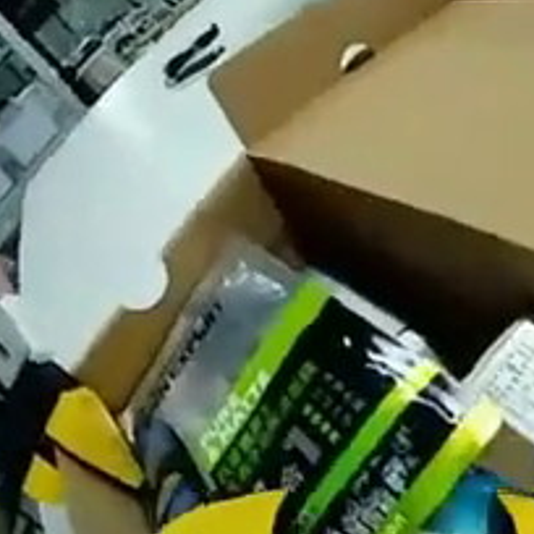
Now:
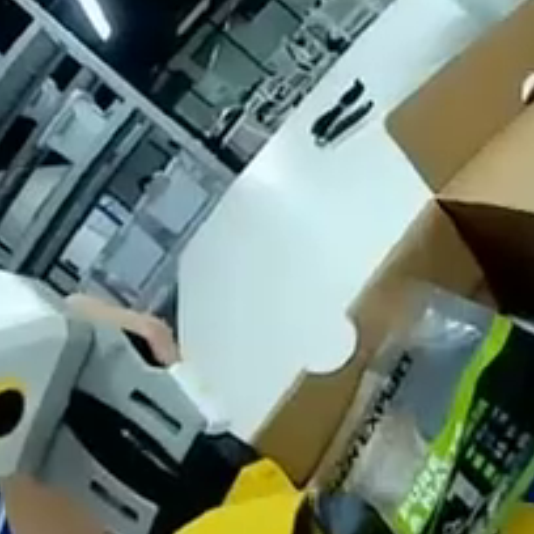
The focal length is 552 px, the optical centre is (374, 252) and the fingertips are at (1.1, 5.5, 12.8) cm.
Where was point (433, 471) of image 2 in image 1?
[232, 408]
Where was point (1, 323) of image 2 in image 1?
out of view
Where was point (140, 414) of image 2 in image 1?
out of view
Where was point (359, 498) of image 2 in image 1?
[167, 427]
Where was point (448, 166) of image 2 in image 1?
[262, 124]
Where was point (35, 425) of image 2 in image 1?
out of view
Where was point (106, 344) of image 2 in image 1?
out of view
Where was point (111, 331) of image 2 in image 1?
out of view
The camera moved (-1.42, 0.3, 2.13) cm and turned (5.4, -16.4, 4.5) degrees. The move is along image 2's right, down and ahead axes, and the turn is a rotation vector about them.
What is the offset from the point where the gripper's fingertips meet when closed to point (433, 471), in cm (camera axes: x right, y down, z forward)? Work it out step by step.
Same point in image 1: (232, 408)
Lens distortion: too large to triangulate
Depth by eye ≈ 14.1 cm
Right of the camera ≈ 1.6 cm
Down from the camera ≈ 6.0 cm
Offset = (right, down, depth) - fingertips = (1.6, 6.0, 14.1) - (1.1, 5.5, 12.8) = (0.5, 0.5, 1.3) cm
Between the fingers? maybe
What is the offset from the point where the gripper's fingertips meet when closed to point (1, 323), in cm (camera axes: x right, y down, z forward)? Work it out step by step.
Same point in image 1: out of view, so can't triangulate
Depth by eye ≈ 15.3 cm
Right of the camera ≈ -12.5 cm
Down from the camera ≈ 2.4 cm
Offset = (right, down, depth) - fingertips = (-12.5, 2.4, 15.3) - (1.1, 5.5, 12.8) = (-13.6, -3.1, 2.5) cm
Between the fingers? no
